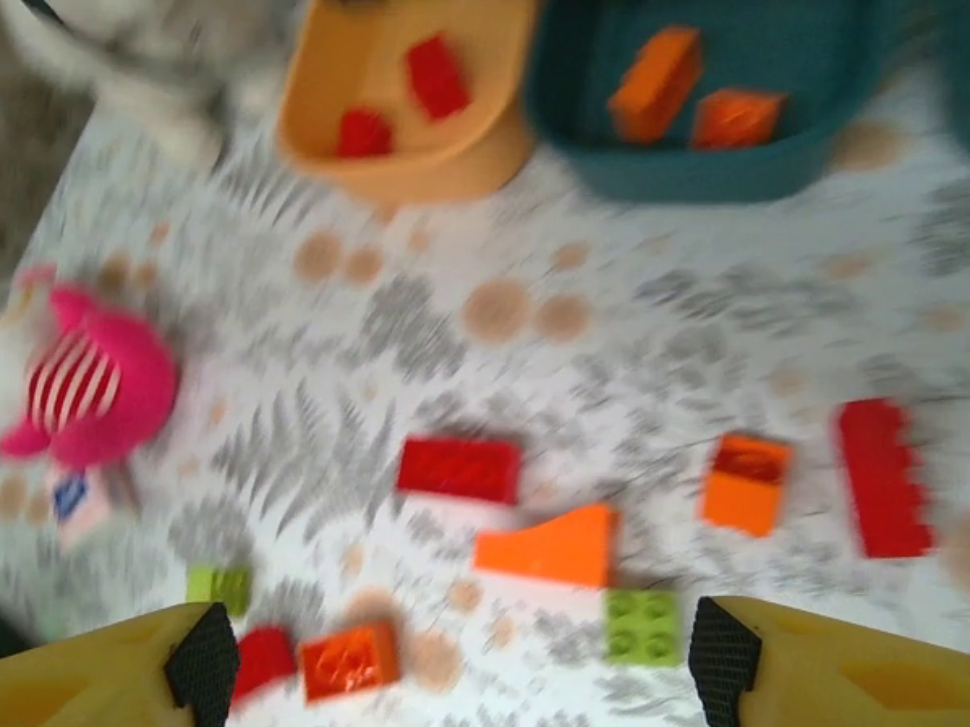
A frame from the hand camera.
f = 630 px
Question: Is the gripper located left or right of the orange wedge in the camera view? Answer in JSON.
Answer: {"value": "left"}

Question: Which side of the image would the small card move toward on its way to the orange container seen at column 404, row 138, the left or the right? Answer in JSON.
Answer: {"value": "right"}

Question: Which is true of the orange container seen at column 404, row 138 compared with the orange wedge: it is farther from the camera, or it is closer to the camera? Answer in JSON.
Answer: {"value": "farther"}

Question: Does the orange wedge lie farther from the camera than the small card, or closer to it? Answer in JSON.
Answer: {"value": "closer"}

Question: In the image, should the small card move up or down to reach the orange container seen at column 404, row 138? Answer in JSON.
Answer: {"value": "up"}

